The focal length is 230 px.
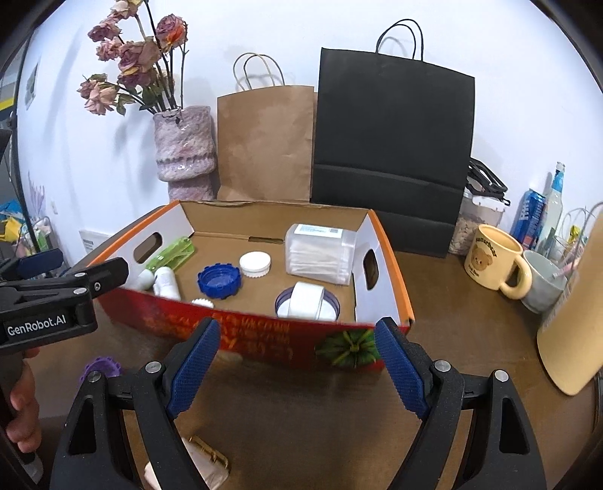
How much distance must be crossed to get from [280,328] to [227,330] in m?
0.045

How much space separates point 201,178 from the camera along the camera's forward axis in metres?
0.431

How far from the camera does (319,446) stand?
126 millimetres

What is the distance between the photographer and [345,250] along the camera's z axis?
0.258 m

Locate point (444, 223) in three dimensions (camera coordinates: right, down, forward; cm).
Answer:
(24.3, -5.3, 32.7)

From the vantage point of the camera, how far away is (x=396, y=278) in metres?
0.189

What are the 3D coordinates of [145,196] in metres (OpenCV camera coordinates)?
(-0.464, -0.179, 0.575)

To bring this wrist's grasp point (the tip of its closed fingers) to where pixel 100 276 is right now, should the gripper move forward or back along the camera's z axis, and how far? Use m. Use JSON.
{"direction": "back", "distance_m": 0.030}

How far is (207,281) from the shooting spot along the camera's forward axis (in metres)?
0.264

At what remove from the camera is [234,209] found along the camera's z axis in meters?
0.359

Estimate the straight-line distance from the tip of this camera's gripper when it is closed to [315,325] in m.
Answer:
0.025

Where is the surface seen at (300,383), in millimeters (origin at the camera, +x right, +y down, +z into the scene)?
(2, 109, 175)

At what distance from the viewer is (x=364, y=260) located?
28.2 centimetres

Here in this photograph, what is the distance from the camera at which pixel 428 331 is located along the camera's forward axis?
220mm

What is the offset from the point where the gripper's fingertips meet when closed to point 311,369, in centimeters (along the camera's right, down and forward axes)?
(1.0, 6.4, 5.7)

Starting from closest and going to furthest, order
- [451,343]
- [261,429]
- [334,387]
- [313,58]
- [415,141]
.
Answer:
[261,429], [334,387], [451,343], [415,141], [313,58]

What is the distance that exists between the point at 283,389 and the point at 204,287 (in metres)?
0.146

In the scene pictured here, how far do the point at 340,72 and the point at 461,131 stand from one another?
0.203 metres

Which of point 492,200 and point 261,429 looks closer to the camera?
point 261,429

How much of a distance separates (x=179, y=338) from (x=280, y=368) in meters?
0.102

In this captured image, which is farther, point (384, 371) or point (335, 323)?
point (384, 371)

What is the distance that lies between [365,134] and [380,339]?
11.78 inches

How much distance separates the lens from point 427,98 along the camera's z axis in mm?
242

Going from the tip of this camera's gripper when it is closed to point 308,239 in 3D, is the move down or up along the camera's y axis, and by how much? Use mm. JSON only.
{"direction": "up", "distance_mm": 56}

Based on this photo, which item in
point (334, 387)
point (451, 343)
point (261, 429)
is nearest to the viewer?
point (261, 429)

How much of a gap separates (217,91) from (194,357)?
0.524 m

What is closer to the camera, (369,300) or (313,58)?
(369,300)
